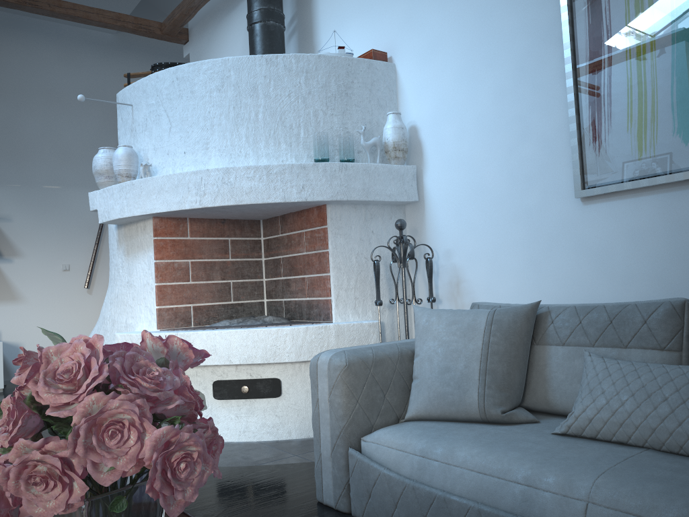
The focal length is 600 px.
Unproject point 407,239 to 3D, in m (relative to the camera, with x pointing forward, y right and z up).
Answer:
(3.34, 0.35, 0.10)

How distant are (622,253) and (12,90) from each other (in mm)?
6817

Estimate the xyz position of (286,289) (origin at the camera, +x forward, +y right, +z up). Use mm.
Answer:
(3956, -381, -207)

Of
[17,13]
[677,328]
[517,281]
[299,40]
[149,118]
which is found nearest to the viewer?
[677,328]

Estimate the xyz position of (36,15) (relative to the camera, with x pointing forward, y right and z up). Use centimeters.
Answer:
(699, -360, 284)

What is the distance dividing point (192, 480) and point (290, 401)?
3.03m

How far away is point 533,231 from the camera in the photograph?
308 cm

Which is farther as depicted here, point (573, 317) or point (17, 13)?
point (17, 13)

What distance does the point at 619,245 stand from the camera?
272 cm

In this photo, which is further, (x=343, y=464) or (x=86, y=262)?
(x=86, y=262)

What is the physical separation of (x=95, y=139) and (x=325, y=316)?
511 centimetres

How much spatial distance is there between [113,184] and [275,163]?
116cm

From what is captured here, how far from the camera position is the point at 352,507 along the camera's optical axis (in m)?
2.23

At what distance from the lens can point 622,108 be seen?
2.66 meters

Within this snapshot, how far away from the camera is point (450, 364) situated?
2.25m

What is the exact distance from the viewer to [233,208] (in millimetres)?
3557

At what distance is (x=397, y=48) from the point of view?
12.7 feet

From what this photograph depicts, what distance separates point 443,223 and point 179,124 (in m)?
1.75

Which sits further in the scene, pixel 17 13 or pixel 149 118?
pixel 17 13

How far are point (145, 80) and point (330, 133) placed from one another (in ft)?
4.23

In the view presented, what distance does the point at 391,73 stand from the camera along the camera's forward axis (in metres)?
3.88

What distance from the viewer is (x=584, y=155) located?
2.81 metres

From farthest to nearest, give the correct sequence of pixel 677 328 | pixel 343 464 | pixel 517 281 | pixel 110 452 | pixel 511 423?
pixel 517 281 > pixel 343 464 > pixel 511 423 > pixel 677 328 > pixel 110 452
